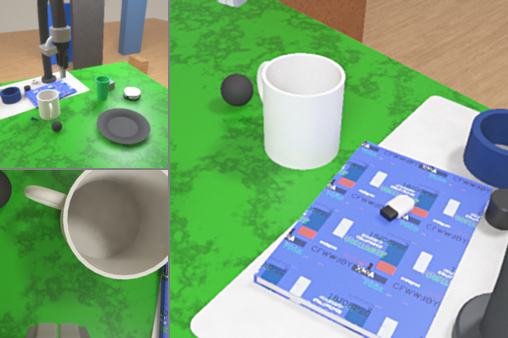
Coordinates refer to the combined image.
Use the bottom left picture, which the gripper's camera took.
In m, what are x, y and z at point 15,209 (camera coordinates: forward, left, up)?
(0.288, 0.075, 0.048)

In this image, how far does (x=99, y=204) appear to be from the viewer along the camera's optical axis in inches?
11.55

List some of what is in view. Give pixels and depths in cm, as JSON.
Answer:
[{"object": "mug", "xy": [121, 215], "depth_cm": 29.7}]

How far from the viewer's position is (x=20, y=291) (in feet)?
0.981

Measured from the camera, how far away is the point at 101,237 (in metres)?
0.298

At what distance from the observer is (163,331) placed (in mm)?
309

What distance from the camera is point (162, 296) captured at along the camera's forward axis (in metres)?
0.311

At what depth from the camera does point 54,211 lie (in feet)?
0.961

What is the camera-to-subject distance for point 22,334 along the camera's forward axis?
0.305 meters

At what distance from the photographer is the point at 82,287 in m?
0.306
